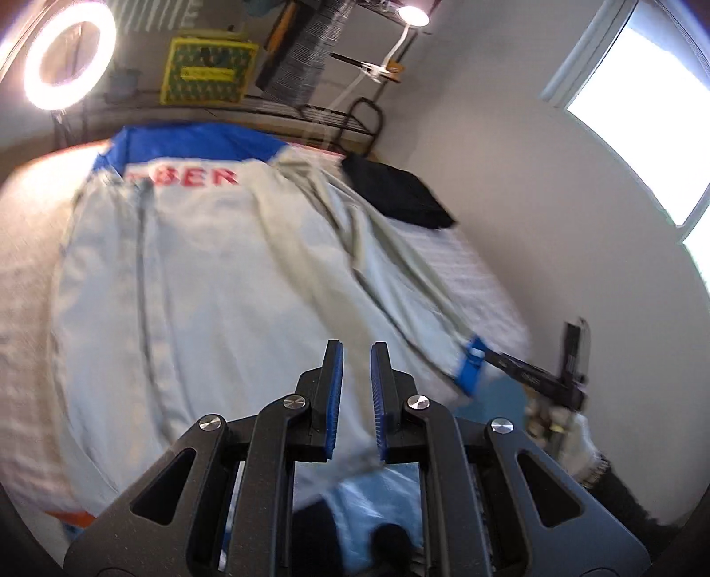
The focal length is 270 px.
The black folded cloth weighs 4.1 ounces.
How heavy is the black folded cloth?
4.1 ounces
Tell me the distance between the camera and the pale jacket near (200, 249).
33.2 centimeters
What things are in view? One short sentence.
A pale garment, a black cloth, a ring light, a rack, a window and two robot grippers are in view.
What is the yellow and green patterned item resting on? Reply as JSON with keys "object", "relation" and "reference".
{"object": "yellow and green patterned item", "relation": "on", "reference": "rack"}
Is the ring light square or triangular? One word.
Round
